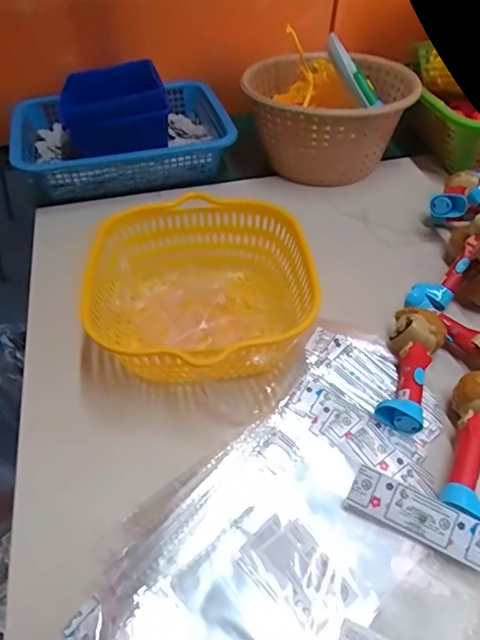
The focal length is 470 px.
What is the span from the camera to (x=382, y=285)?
506 mm

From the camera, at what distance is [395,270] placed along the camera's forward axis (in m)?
0.523

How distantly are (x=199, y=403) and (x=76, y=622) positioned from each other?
176mm

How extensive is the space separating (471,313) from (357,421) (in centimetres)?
20.4

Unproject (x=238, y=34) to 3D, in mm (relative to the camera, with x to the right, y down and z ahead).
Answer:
(-5, -669, 1097)

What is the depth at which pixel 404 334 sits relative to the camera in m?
0.417

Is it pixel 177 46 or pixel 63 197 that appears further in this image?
pixel 177 46

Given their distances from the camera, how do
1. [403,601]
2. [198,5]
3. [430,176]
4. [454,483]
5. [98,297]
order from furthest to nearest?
[198,5], [430,176], [98,297], [454,483], [403,601]

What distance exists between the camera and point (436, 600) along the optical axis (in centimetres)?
30.2

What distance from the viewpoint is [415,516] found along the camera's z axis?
321mm

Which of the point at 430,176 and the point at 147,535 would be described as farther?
the point at 430,176

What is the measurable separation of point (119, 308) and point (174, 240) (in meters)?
0.103

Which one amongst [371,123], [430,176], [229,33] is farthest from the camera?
[229,33]

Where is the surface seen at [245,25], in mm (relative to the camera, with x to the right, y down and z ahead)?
(12, -684, 1087)

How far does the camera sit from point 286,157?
62.5 centimetres

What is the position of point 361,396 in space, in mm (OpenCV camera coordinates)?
(104, 65, 399)

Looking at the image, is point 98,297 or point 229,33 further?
point 229,33

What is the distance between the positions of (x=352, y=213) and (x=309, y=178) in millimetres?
88

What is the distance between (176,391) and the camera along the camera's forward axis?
1.369ft

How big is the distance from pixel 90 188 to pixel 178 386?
0.344 meters

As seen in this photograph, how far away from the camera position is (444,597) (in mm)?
303

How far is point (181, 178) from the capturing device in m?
0.653

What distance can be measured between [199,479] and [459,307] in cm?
31.8
